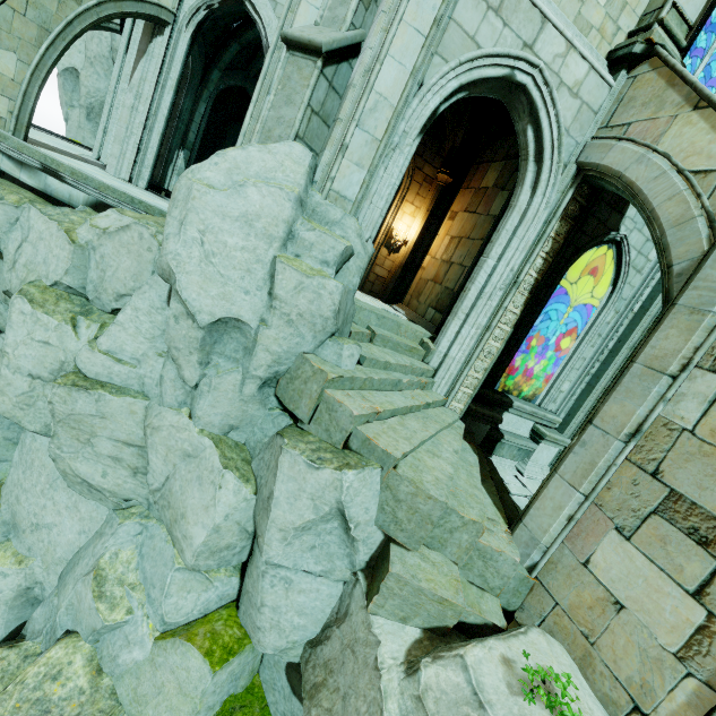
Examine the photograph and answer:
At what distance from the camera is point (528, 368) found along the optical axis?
11565 millimetres

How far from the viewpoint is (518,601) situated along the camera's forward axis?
512 cm

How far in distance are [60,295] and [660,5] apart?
1190 centimetres

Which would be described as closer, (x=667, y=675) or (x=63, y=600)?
(x=667, y=675)

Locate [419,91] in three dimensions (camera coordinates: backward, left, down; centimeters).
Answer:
(-559, -95, -414)

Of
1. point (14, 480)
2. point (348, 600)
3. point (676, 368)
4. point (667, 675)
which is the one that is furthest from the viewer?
point (14, 480)

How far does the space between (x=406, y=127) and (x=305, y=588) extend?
714 centimetres

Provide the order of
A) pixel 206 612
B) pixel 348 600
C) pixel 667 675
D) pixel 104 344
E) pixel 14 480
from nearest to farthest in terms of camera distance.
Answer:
pixel 667 675 < pixel 348 600 < pixel 104 344 < pixel 206 612 < pixel 14 480

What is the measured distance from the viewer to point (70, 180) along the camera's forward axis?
7.69 m

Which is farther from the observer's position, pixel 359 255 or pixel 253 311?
pixel 359 255

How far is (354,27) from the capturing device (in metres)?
5.47

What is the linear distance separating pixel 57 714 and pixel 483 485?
7514mm

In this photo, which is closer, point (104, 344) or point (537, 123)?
point (104, 344)

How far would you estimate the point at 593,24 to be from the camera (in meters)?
6.34

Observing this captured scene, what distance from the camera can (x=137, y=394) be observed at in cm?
606

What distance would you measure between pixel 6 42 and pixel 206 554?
10971 millimetres

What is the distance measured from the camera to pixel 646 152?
5619 millimetres

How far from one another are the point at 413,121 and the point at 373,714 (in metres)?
7.78

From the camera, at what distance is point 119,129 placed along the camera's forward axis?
10.3m

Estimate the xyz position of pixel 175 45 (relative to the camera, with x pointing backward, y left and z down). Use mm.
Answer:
(-9900, 5008, -8590)

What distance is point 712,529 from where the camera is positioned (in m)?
3.70

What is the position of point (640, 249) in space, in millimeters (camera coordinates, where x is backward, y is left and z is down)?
(-8614, -6732, -2590)

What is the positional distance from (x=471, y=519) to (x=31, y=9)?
12935mm
